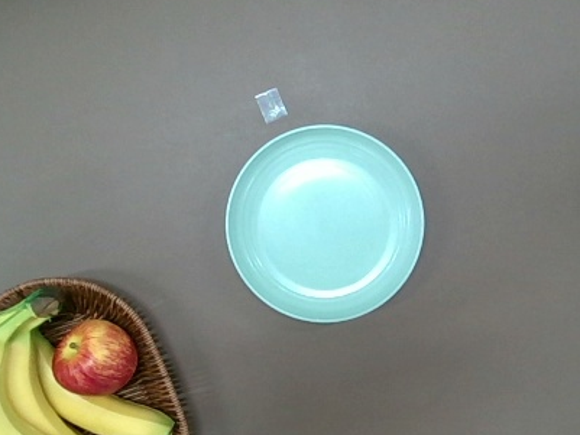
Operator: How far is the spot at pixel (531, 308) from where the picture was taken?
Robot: ~57.6 cm
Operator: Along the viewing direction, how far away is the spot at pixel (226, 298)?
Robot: ~59.1 cm
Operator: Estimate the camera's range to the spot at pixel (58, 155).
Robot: ~59.3 cm
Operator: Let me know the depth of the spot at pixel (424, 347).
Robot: ~58.3 cm
